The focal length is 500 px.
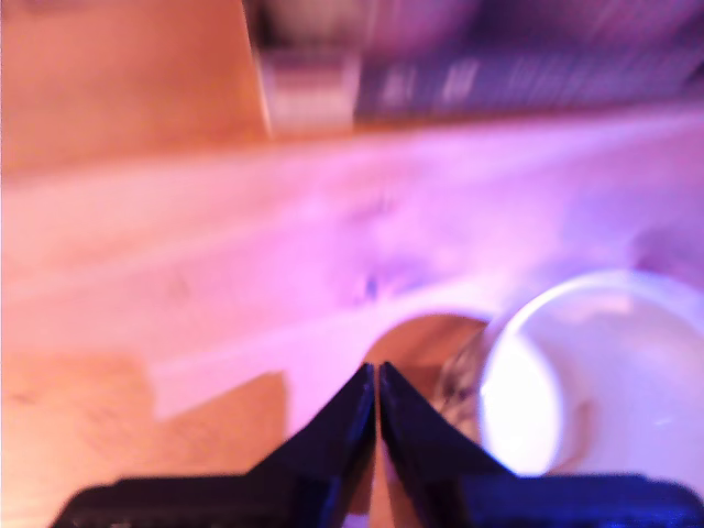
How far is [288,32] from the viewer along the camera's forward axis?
0.183 m

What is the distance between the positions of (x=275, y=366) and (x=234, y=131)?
11.3 centimetres

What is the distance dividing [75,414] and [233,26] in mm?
193

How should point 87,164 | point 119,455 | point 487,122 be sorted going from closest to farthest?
point 119,455 → point 87,164 → point 487,122

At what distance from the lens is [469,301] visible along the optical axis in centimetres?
22.6

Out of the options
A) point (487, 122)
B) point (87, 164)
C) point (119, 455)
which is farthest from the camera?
point (487, 122)

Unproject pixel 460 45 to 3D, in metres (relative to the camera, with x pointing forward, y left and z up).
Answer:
(0.195, -0.037, 0.089)

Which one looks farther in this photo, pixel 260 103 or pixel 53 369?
pixel 260 103

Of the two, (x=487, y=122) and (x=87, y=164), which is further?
(x=487, y=122)

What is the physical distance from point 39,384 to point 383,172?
0.566 feet

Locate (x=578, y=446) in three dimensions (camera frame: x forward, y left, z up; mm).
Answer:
(210, -90, -72)

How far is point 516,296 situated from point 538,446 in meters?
0.065

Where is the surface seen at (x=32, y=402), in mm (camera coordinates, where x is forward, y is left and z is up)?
(199, 132, -51)

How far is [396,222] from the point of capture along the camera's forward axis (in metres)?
0.233

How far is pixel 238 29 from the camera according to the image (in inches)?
9.84

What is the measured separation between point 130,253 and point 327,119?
10.7 centimetres

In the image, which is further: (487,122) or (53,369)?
(487,122)

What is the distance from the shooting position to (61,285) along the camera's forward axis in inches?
8.33

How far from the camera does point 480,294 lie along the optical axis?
228 millimetres

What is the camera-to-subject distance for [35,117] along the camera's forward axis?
0.753 feet

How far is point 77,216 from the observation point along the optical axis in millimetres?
220

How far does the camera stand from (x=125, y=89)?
237 mm

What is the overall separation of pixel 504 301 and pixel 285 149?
0.410ft
